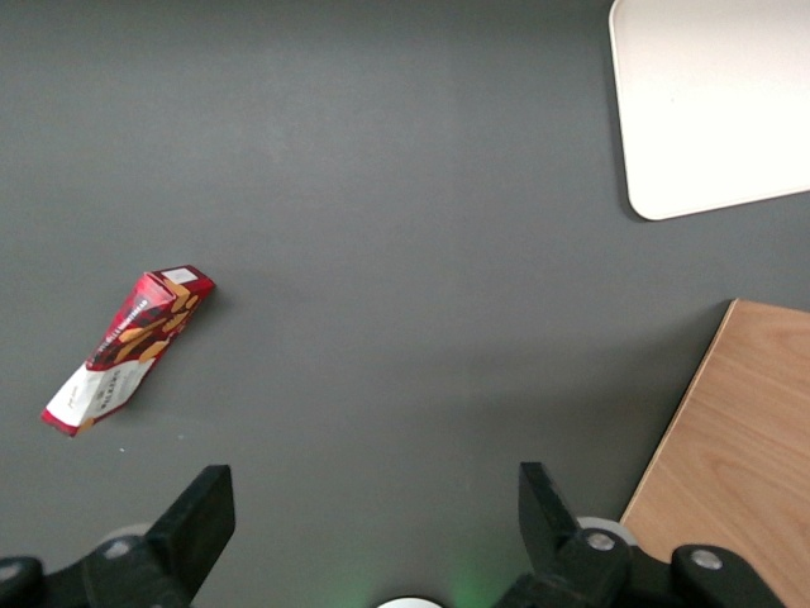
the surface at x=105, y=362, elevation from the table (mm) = 105
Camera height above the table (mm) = 614
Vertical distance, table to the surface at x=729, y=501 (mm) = 144
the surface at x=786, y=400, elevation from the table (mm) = 143
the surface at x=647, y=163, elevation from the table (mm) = 0
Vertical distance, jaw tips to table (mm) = 463
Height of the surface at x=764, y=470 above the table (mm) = 161
